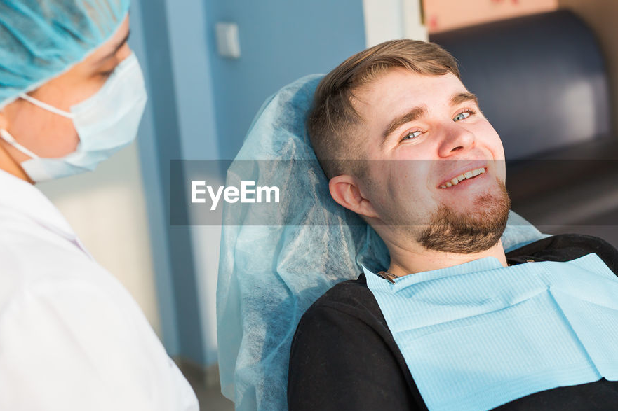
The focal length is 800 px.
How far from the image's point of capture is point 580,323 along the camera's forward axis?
123 cm

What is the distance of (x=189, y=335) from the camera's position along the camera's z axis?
2934 millimetres

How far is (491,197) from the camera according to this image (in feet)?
4.41

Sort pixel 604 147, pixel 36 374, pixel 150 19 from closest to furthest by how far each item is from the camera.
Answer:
pixel 36 374, pixel 150 19, pixel 604 147

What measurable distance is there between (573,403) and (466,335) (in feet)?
0.58

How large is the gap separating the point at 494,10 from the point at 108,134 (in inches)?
118

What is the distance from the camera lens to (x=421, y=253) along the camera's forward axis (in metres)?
1.37

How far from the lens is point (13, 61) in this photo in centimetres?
86

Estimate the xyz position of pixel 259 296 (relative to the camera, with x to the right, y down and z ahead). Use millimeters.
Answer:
(-83, 153, 1337)

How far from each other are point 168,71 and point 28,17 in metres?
1.87

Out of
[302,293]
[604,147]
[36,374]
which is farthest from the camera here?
[604,147]

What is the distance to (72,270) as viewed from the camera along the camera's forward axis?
31.1 inches

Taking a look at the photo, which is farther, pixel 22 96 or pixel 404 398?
pixel 404 398

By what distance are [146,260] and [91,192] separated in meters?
0.35

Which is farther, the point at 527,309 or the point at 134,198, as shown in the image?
the point at 134,198

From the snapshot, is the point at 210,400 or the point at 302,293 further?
the point at 210,400

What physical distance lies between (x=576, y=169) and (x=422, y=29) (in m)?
1.15

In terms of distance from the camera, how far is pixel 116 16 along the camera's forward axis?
92 cm

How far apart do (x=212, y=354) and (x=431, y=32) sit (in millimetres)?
1555

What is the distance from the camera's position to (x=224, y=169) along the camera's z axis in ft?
9.38

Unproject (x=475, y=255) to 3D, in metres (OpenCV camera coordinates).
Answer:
(0.29, 0.09, 1.37)

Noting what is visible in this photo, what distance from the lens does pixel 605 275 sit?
1389mm

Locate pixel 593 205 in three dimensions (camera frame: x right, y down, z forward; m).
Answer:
(0.98, 0.00, 2.76)
